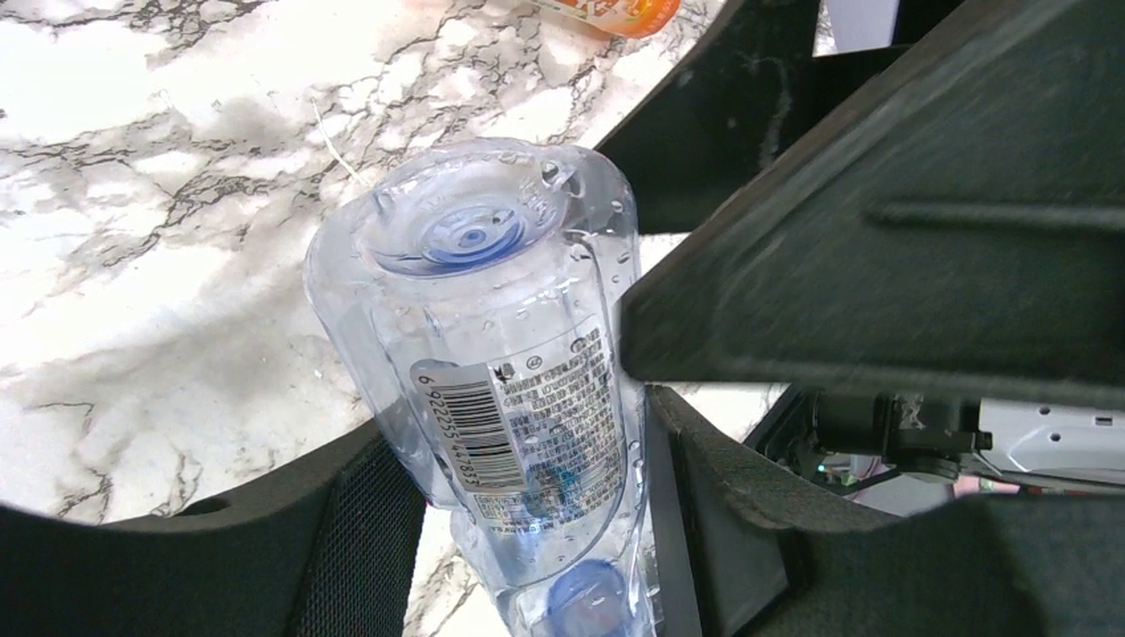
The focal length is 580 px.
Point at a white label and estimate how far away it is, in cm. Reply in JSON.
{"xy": [522, 408], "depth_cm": 8.5}
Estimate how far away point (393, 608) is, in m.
0.11
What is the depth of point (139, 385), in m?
0.21
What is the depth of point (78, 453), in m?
0.20
